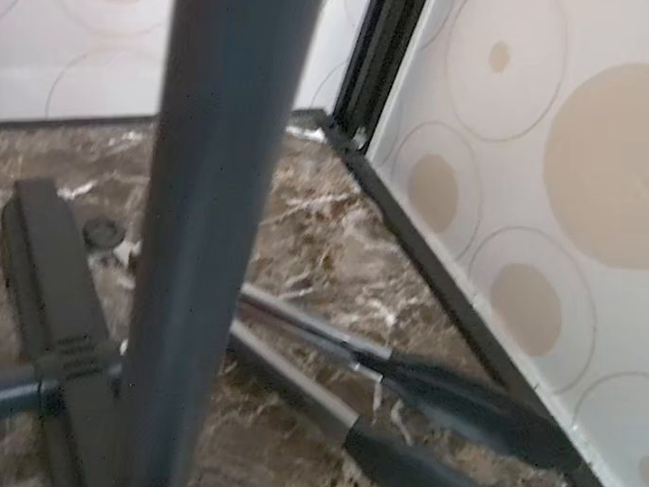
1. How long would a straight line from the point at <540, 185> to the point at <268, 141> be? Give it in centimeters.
Approximately 35.9 cm.
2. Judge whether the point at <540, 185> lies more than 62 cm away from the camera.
No
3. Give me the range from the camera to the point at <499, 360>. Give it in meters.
Maybe 0.391 m.
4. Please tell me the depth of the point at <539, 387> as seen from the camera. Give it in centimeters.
Roughly 44.2 cm from the viewpoint.
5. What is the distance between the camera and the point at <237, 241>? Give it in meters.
The point at <237, 241> sits about 0.114 m away.
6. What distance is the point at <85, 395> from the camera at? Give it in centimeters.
24.1 cm or so.
